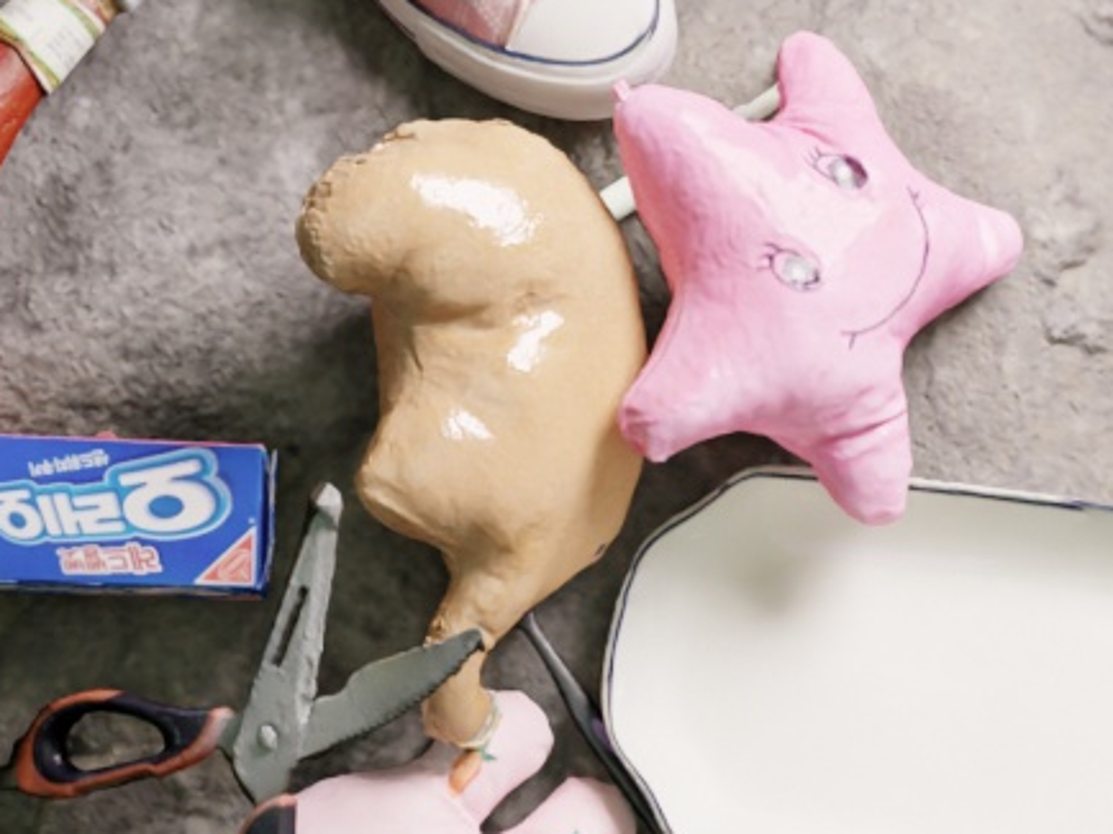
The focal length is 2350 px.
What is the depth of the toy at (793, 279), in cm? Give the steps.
Opposite edges: (833, 45), (837, 503)
Real span ≈ 17.0 cm
Span in pixels = √((837 − 833)² + (503 − 45)²) = 458 px
Distance = focal length × real span ÷ span in pixels = 2350 × 17.0 ÷ 458 = 87.2 cm
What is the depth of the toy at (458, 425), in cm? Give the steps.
Opposite edges: (403, 125), (517, 624)
Real span ≈ 18.8 cm
Span in pixels = √((517 − 403)² + (624 − 125)²) = 512 px
Distance = focal length × real span ÷ span in pixels = 2350 × 18.8 ÷ 512 = 86.3 cm
